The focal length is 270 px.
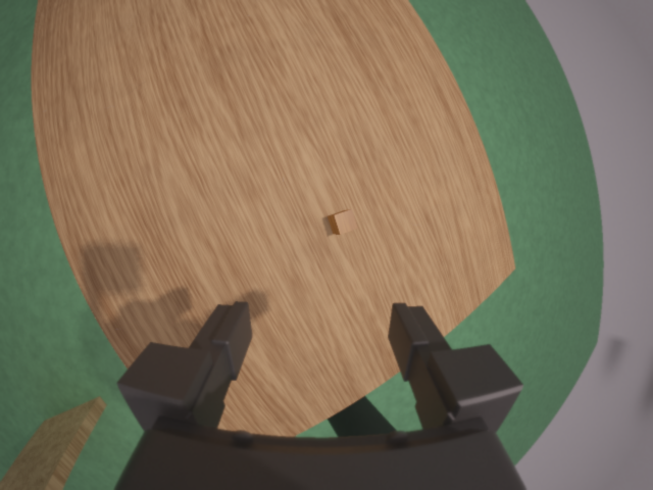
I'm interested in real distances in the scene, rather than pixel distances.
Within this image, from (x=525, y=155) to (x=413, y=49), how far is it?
82.20 inches

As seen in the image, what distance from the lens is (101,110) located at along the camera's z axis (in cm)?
16.9

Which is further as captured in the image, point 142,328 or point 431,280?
point 431,280

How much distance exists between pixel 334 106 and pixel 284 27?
11.2cm

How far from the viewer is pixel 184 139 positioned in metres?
0.20

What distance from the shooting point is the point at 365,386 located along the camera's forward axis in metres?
0.28

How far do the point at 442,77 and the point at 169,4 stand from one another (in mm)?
351

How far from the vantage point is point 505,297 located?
162.8cm

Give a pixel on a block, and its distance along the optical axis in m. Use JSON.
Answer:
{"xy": [342, 222], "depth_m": 0.236}

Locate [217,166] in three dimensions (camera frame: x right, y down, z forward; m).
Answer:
(-0.094, -0.068, 0.214)

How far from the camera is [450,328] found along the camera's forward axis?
0.32m

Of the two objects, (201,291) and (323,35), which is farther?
(323,35)

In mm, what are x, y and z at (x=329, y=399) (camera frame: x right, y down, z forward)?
(3, 169, 263)

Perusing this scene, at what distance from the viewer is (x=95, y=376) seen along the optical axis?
81.3 cm

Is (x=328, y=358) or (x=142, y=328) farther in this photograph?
(x=328, y=358)

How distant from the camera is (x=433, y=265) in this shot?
0.30 m

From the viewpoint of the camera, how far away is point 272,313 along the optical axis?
23.8 cm

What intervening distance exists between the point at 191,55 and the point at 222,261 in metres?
0.20
